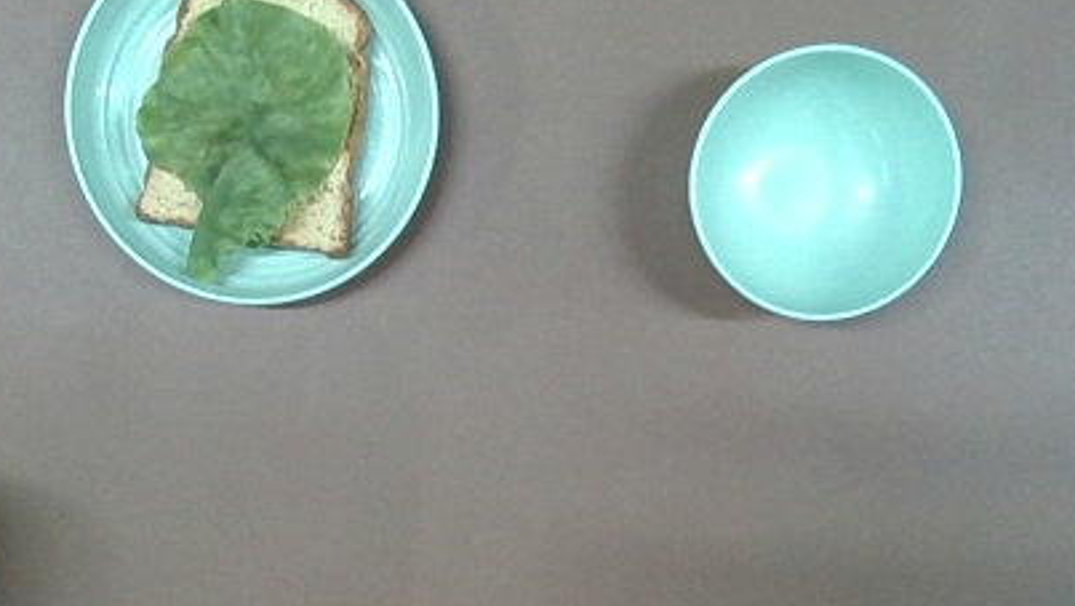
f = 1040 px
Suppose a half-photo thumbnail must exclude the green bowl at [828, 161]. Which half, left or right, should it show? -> Left.
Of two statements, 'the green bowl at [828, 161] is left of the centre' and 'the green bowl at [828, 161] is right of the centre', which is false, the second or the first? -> The first.
